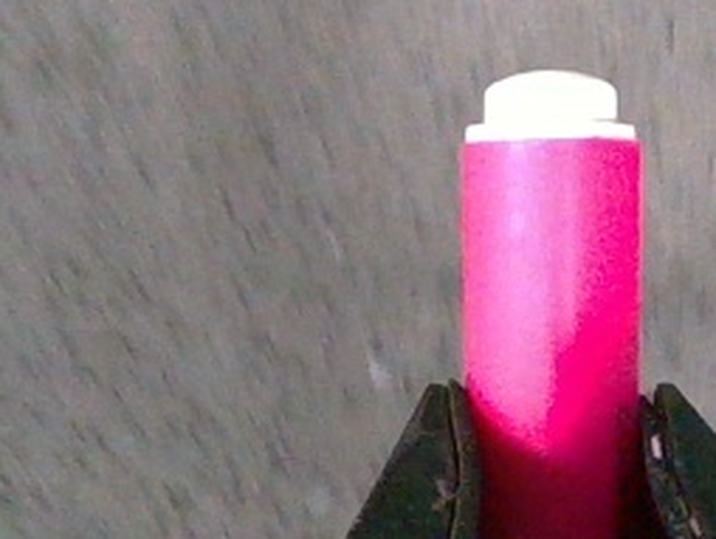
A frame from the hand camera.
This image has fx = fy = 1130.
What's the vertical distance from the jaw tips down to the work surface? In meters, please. 0.114
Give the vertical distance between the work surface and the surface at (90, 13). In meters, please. 0.000
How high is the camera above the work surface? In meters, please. 0.213
